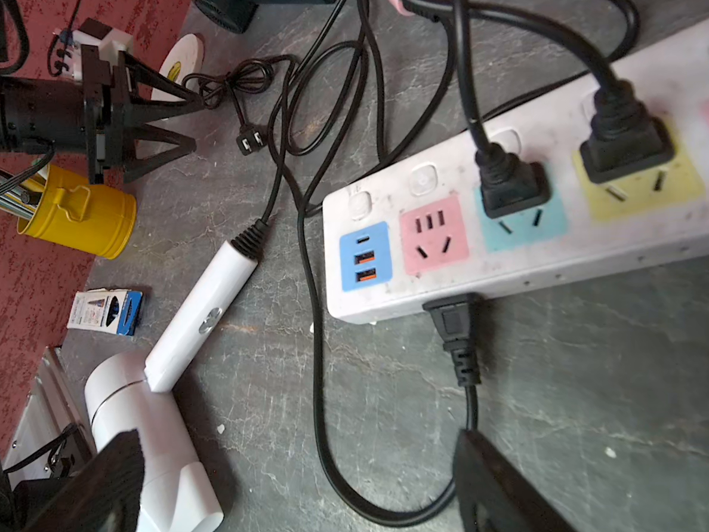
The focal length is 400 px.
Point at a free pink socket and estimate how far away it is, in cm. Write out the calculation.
Pixel: (434, 240)
Endpoints: (401, 246), (464, 225)
Apparent size = √((464 − 401)² + (246 − 225)²) = 66 px
True size ≈ 3.3 cm
Depth = focal length × true size / apparent size = 400 × 3.3 / 66 = 20.0 cm
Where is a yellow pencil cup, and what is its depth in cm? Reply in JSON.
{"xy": [84, 215], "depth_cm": 50.8}
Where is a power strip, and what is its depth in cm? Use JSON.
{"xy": [700, 205], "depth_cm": 14.1}
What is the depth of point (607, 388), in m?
0.167
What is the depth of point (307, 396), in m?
0.272
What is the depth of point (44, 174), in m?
0.500
